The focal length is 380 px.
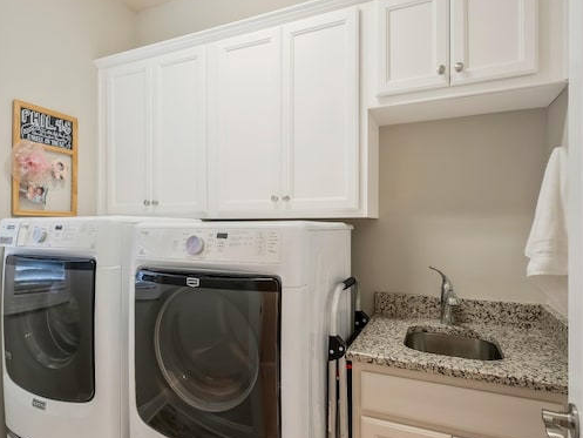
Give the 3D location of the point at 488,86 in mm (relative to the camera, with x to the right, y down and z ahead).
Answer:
(761, -515, 1580)

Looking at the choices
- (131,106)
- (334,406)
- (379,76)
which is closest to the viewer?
(334,406)

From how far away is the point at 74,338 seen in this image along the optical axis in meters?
1.47

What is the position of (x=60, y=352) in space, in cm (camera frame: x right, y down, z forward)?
(-96, 55, 151)

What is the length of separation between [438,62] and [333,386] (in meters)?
1.33

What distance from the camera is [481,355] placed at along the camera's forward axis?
1.77m

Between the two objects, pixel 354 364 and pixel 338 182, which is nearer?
pixel 354 364

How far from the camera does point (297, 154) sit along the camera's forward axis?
186 cm

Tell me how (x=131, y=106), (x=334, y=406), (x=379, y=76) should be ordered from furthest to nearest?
(x=131, y=106)
(x=379, y=76)
(x=334, y=406)

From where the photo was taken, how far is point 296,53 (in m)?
1.86

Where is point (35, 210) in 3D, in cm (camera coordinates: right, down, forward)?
(-137, -4, 195)

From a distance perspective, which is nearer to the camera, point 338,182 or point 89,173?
point 338,182

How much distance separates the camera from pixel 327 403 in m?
1.38

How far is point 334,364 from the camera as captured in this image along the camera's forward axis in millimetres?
1393

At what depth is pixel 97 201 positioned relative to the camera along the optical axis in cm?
232

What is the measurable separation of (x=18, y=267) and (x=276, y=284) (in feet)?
3.96

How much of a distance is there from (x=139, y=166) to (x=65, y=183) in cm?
42

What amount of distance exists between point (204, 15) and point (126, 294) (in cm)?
186

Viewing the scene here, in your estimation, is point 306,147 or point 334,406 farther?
point 306,147

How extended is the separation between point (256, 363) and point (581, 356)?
835mm

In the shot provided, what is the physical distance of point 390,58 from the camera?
1704mm

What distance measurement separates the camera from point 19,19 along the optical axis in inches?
74.3

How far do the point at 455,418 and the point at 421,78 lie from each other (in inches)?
51.0
